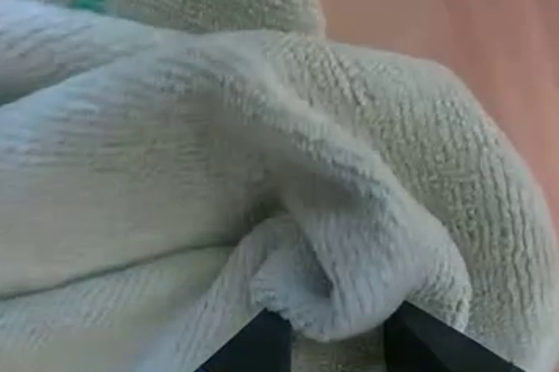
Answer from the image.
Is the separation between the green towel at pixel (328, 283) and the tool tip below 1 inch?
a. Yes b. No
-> a.
